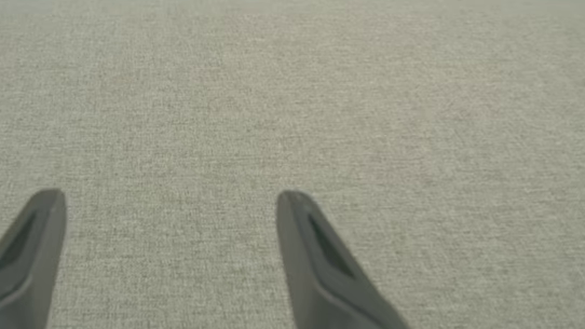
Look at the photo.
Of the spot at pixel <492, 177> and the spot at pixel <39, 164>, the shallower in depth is the spot at pixel <39, 164>.
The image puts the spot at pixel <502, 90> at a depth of 32 centimeters.
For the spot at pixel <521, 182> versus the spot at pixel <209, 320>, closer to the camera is the spot at pixel <209, 320>.
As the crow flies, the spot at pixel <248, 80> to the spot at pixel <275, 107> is 3 centimeters.
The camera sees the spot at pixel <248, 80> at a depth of 30 centimeters.
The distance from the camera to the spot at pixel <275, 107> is 28 centimeters.
